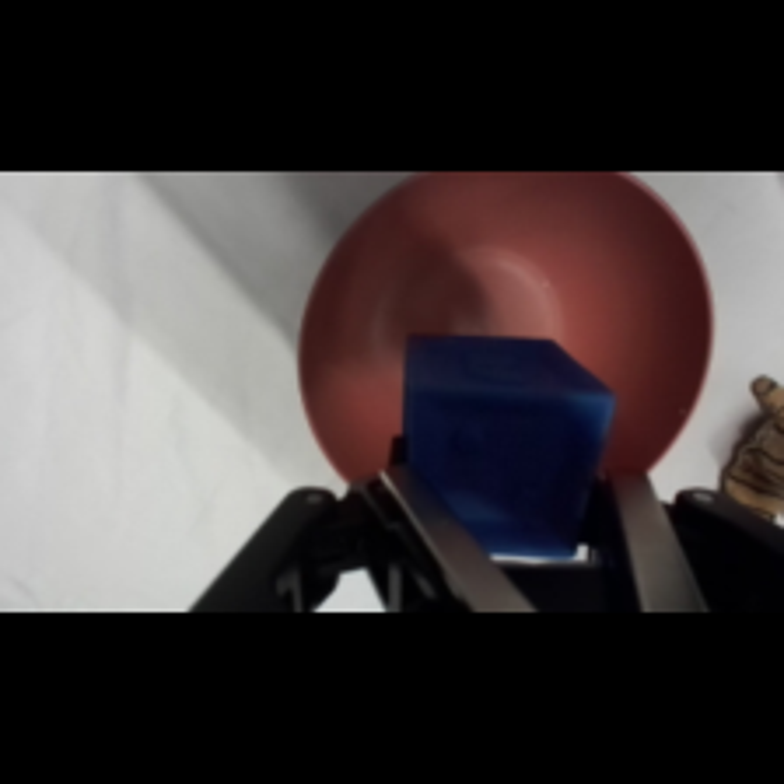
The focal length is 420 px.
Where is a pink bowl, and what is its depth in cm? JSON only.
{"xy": [596, 264], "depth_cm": 20.3}
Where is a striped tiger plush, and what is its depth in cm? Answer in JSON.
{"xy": [754, 477], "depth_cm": 25.5}
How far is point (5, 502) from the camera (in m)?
0.282
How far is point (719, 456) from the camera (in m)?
0.263
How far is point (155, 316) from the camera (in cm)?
23.4
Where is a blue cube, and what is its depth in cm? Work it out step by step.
Location: (509, 435)
Endpoints: (406, 442), (599, 452)
Size in pixels = √((599 - 406)² + (452 - 442)²) = 193 px
Real size ≈ 5.2 cm
Distance from the camera = focal length × real size / size in pixels = 420 × 5.2 / 193 = 11.3 cm
